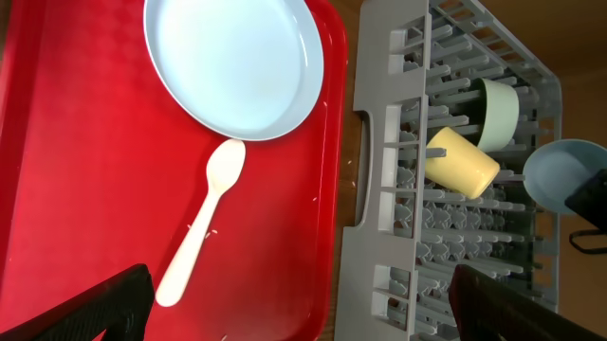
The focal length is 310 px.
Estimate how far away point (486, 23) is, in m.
0.447
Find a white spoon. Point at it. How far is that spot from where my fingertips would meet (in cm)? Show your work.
Where the fingertips would meet: at (301, 280), depth ~ 9.5 cm
White spoon: at (226, 161), depth ~ 29.1 cm
Forward = object depth - fingertip depth = 29.1 - 9.5 = 19.6 cm
Right of the fingertips ~ -7.3 cm
Down from the fingertips ~ -4.3 cm
Straight-line distance = sqrt(forward**2 + right**2 + down**2) = sqrt(19.6**2 + (-7.3)**2 + (-4.3)**2) = 21.4 cm
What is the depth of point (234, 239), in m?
0.305
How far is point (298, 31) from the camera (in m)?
0.346
